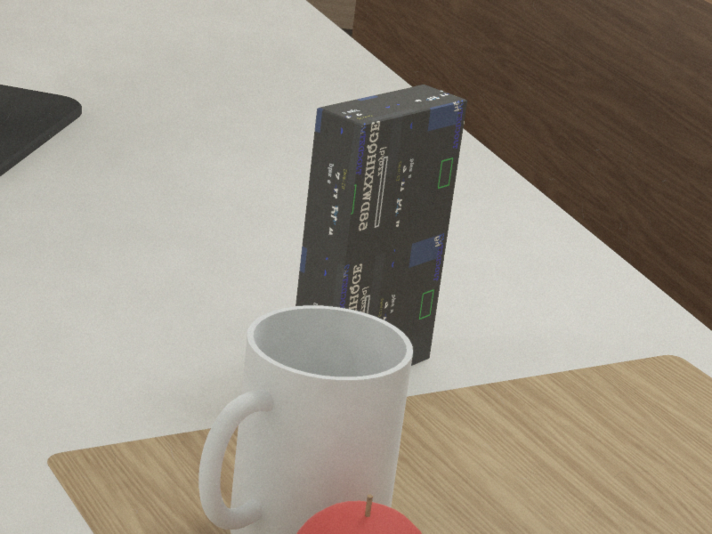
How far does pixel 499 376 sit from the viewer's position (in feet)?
3.232

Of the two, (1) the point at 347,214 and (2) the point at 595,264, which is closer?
(1) the point at 347,214

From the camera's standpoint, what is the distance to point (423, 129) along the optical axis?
0.906m

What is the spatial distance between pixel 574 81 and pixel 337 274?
87.6 centimetres

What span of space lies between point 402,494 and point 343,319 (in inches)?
4.28

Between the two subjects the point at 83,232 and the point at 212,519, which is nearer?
the point at 212,519

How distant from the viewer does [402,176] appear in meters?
0.907

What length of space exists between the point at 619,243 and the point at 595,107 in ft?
0.490

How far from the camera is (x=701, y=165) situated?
149.8cm

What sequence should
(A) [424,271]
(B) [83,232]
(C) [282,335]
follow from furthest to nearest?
(B) [83,232], (A) [424,271], (C) [282,335]

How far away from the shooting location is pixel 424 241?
0.947 m

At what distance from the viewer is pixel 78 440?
85.6 cm

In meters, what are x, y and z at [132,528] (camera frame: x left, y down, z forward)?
(0.110, 0.129, 0.783)

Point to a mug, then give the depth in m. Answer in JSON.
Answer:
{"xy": [309, 419], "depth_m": 0.733}

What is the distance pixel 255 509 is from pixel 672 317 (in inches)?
17.32

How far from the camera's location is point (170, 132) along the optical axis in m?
1.338

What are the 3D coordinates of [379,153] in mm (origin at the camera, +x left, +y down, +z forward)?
(-13, -63, 884)

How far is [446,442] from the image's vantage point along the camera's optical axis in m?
0.899
